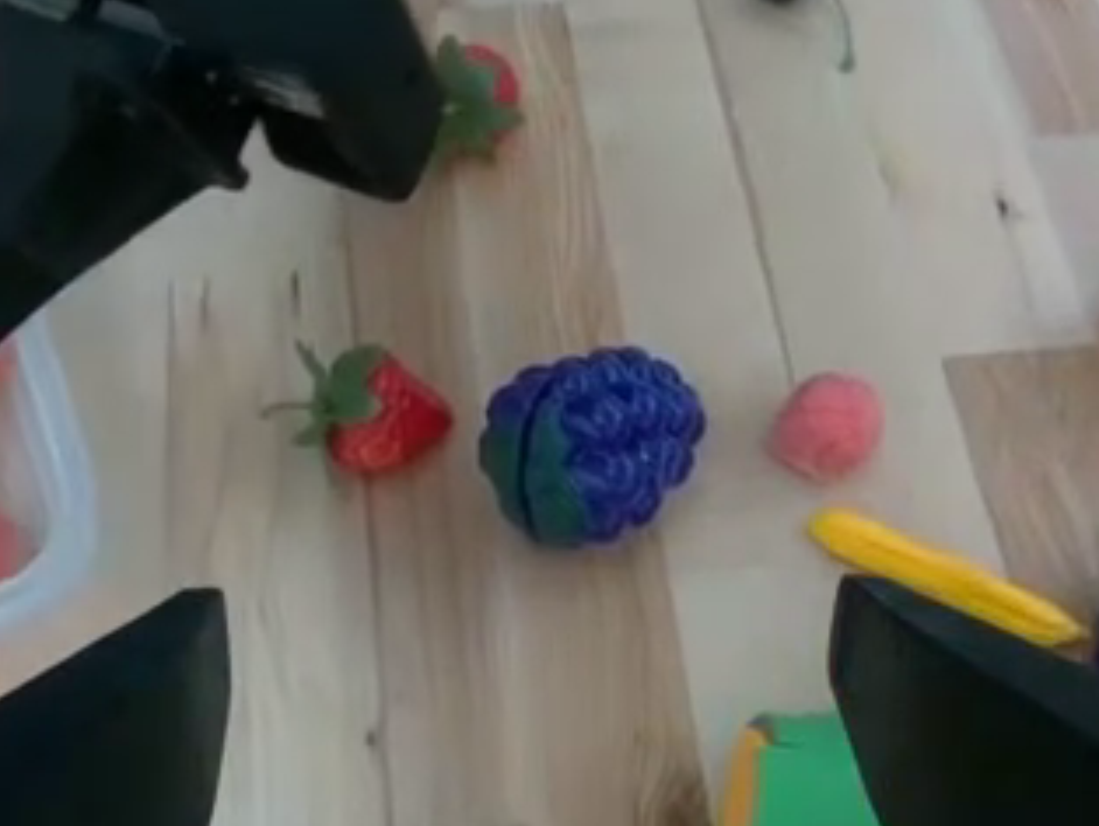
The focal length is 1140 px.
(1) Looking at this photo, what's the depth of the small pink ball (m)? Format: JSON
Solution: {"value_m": 0.292}
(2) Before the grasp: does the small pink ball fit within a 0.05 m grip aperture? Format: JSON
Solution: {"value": true}
